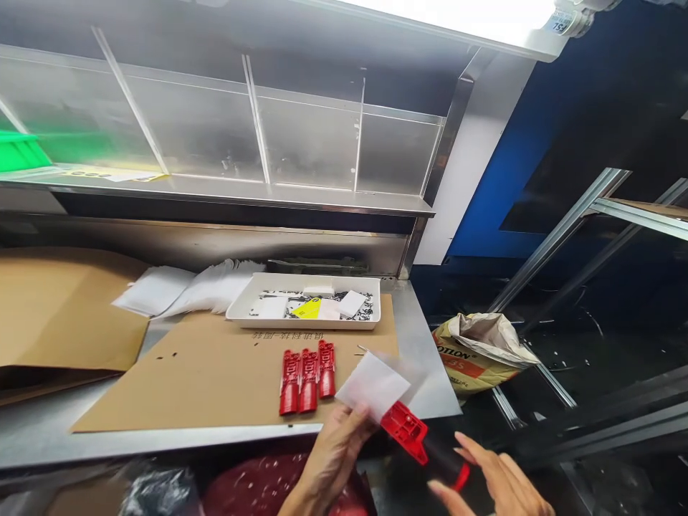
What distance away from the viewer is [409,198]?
639mm

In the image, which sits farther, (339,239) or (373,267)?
(373,267)

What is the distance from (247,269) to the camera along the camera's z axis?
0.80m

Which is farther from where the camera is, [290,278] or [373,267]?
[373,267]

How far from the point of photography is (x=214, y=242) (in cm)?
85.1

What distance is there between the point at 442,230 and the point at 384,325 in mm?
444

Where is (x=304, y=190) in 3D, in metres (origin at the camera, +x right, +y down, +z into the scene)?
(-0.096, -0.231, 0.640)

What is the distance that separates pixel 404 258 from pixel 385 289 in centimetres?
16.6

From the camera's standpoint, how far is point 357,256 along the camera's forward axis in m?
0.82

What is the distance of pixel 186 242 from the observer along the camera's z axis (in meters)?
0.84

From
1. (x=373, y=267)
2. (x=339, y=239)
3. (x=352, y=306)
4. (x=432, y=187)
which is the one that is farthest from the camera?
(x=373, y=267)

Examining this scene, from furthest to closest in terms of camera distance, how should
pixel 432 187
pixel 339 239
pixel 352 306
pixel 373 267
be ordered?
pixel 373 267, pixel 339 239, pixel 352 306, pixel 432 187

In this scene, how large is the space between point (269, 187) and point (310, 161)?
14.0 centimetres

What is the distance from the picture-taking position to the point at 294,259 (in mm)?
835

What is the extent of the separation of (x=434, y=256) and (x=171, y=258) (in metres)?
0.87

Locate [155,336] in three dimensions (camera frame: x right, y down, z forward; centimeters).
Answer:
(-44.8, 25.6, 68.9)

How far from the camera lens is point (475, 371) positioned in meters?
0.94

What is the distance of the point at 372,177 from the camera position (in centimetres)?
61.1

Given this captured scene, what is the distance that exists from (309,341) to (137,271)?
596 mm

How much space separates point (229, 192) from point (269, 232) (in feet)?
0.70

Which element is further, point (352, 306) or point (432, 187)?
point (352, 306)

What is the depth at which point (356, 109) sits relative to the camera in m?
0.51

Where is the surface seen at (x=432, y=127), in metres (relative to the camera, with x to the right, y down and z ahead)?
(0.211, -0.412, 0.522)
